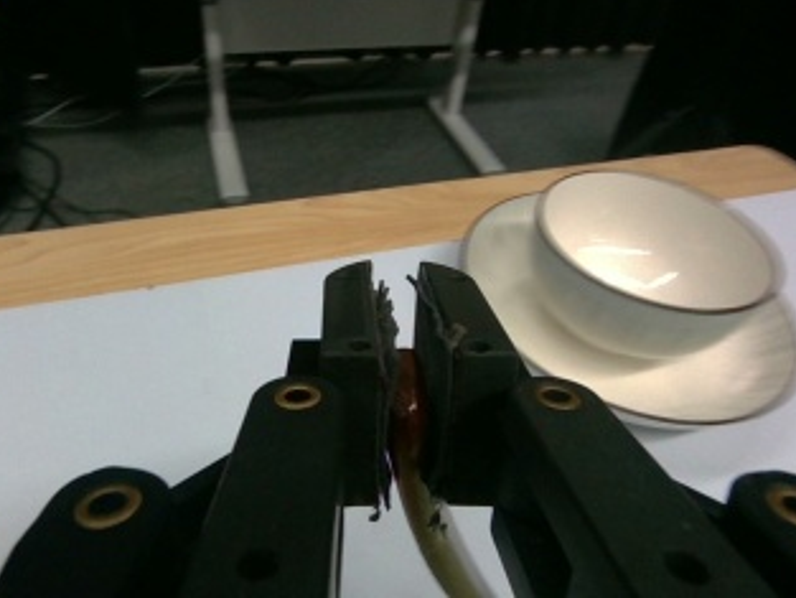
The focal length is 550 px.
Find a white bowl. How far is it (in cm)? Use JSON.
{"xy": [654, 268], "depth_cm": 31.3}
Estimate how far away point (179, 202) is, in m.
1.451
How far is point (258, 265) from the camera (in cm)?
37.6
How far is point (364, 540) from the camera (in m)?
0.228
